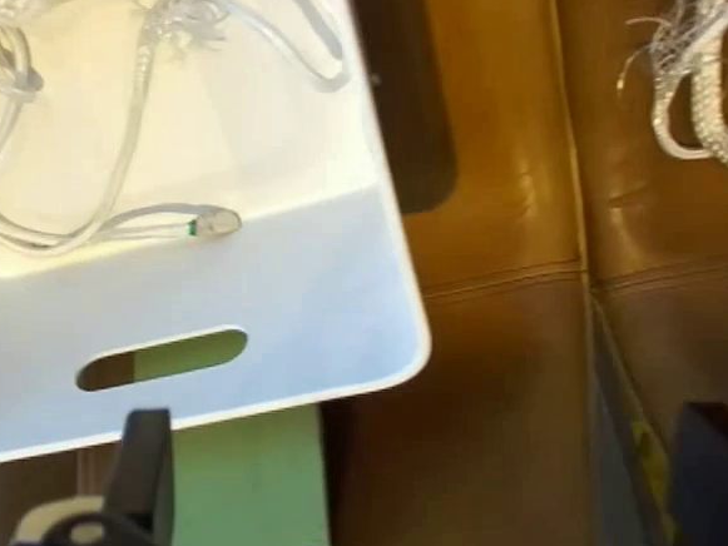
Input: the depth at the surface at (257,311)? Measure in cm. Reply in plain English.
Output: Roughly 48.9 cm from the viewpoint.
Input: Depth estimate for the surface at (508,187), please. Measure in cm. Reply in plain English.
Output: I'd say 54.2 cm.
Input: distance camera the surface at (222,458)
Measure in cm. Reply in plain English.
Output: Looks like 48.7 cm.
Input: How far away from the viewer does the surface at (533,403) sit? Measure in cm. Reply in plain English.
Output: Estimated at 50.4 cm.
